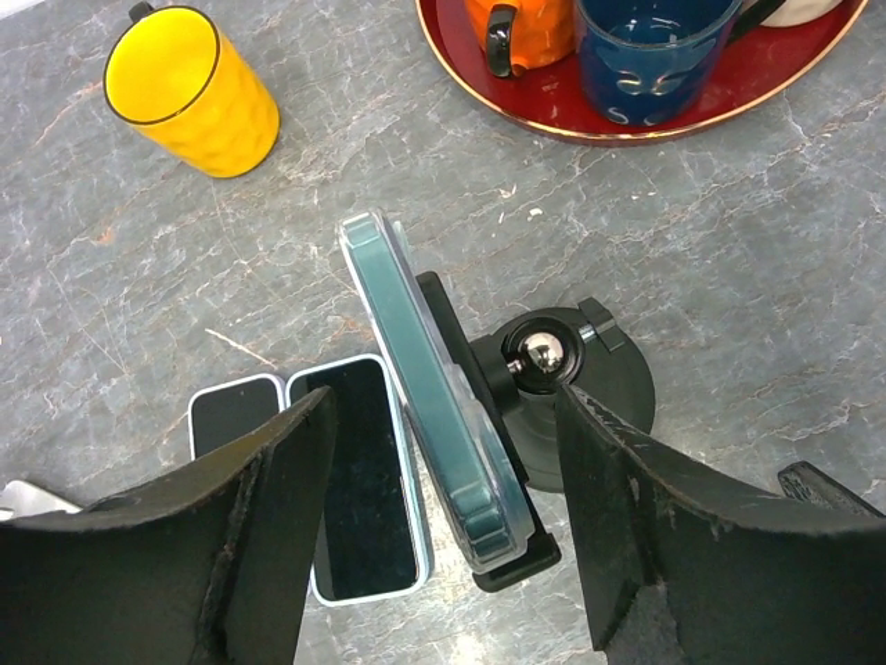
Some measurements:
Left or right: which way must the jaws travel to line up with the dark blue mug located at (647, 51)? Answer: Right.
I need to line up with the orange mug located at (523, 35). How far sideways? No need to be exact. Write numbers in words. Answer: Right by five centimetres.
What distance along the pointing axis separates the jaws from the yellow mug located at (180, 83)? No need to be exact. Write numbers in words. Answer: Thirty-two centimetres.
Which of the red tray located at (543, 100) and the phone located at (370, 557) is closer to the fingertips? Answer: The phone.
